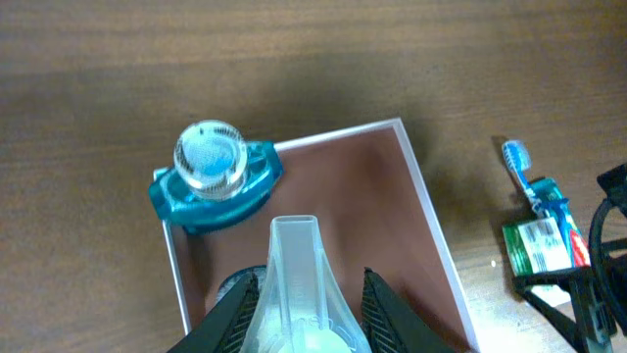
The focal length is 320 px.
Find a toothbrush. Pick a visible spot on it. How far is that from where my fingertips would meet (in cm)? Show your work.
Where the fingertips would meet: at (311, 290), depth ≈ 9.5 cm
Toothbrush: at (516, 158), depth ≈ 37.6 cm
Ahead = object depth − fingertip depth = 37.6 − 9.5 = 28.1 cm
Right of the fingertips ≈ 24.2 cm
Down from the fingertips ≈ -5.6 cm
Straight-line distance = √(ahead² + right² + down²) = √(28.1² + 24.2² + (-5.6)²) = 37.5 cm
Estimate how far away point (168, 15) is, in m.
0.34
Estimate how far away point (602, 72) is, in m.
0.46
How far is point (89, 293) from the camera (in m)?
0.27
